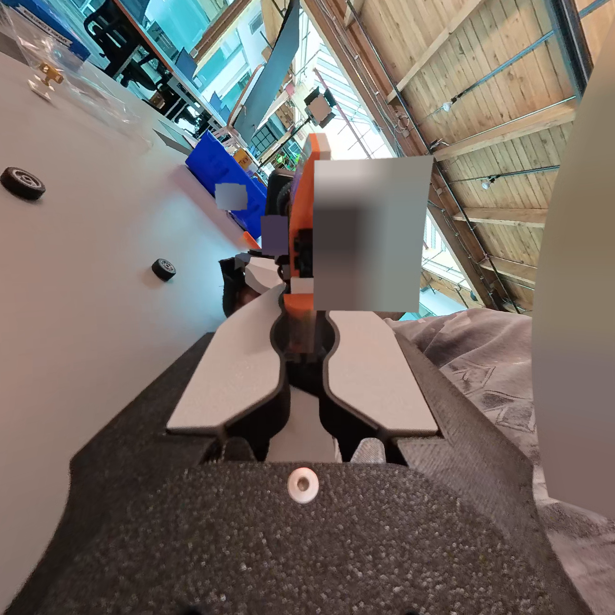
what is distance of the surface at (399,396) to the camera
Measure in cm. 7.2 cm.
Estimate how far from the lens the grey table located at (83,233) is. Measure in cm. 20.9 cm.
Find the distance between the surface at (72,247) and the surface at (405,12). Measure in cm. 504.0 cm.
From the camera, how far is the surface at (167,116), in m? 3.391 m.
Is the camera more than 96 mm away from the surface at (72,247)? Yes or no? Yes.
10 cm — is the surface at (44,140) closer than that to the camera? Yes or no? No.
